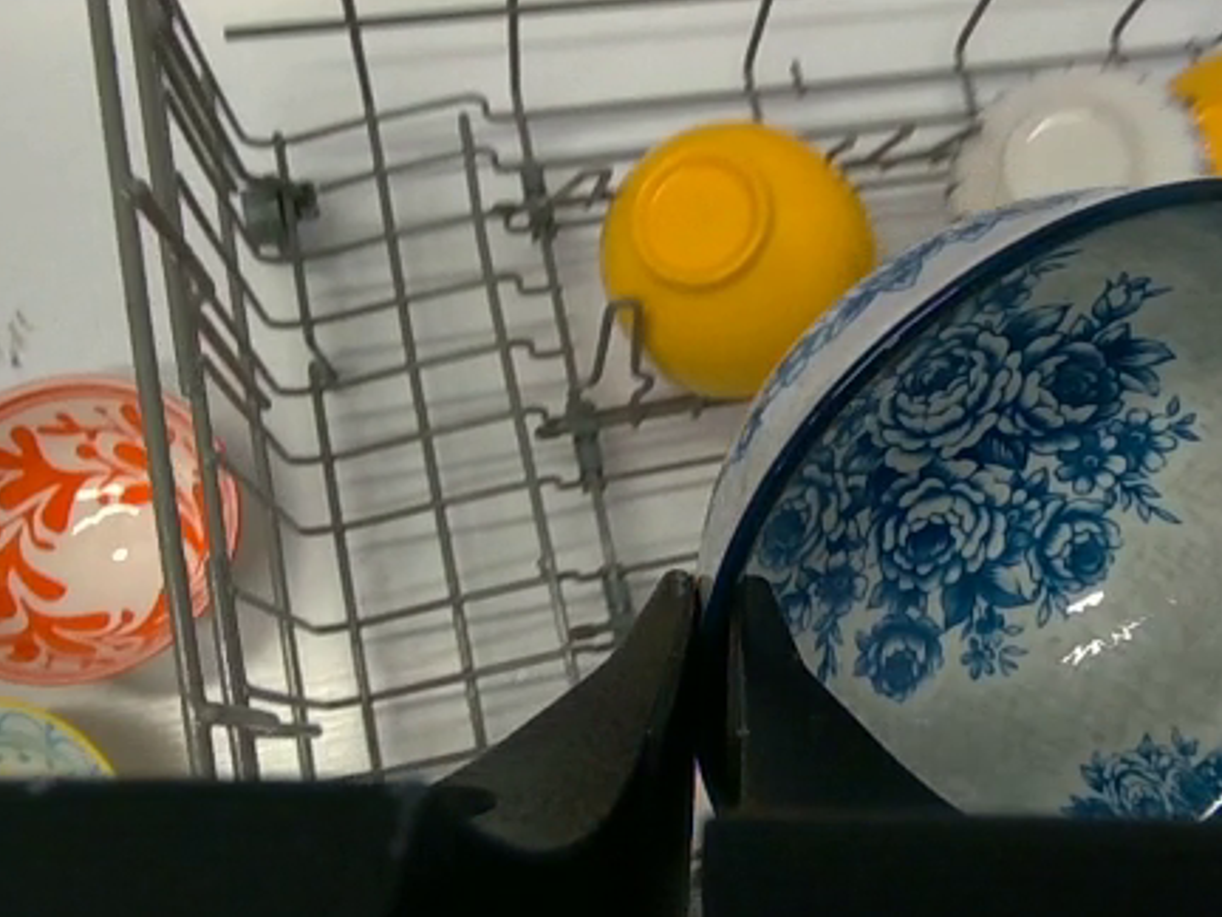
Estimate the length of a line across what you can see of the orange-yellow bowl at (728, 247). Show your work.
Actual size ~ 9.7 cm
Edge pixels: (637, 341), (814, 151)
Size in the image = sqrt((814 - 637)**2 + (341 - 151)**2) = 260 px
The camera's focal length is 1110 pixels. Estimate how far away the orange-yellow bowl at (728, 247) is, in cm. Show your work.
Distance = focal length * actual size / size in the image = 1110 * 9.7 / 260 = 41.4 cm
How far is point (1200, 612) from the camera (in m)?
0.19
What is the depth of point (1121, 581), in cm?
19.8
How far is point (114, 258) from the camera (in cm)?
47.5
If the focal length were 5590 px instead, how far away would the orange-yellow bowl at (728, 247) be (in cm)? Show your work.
Distance = focal length * actual size / size in the image = 5590 * 9.7 / 260 = 208.5 cm
